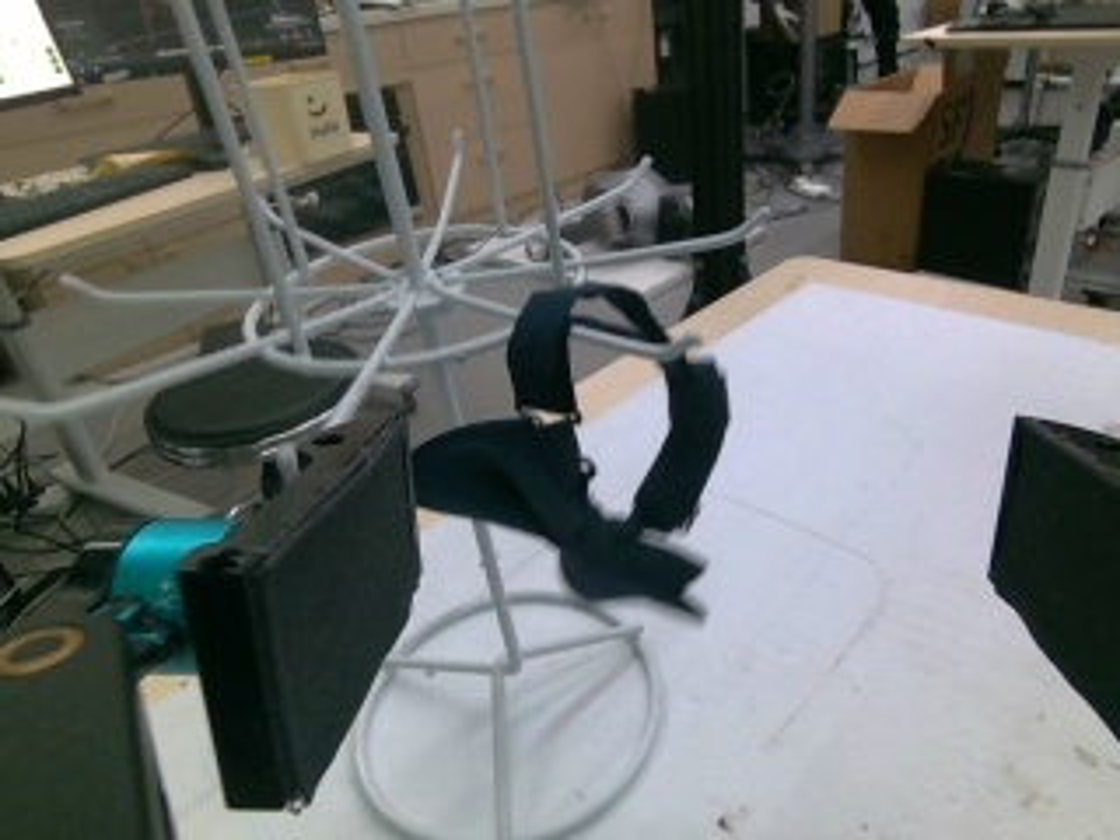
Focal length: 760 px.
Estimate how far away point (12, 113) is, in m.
1.876
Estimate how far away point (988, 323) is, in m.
0.626
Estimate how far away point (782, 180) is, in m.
3.307
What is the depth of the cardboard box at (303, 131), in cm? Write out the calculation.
Real size ~ 15.0 cm
Opposite edges: (297, 76), (307, 163)
Size in pixels = sqrt((307 - 297)**2 + (163 - 76)**2) = 88 px
Distance = focal length * real size / size in pixels = 760 * 15.0 / 88 = 129.5 cm
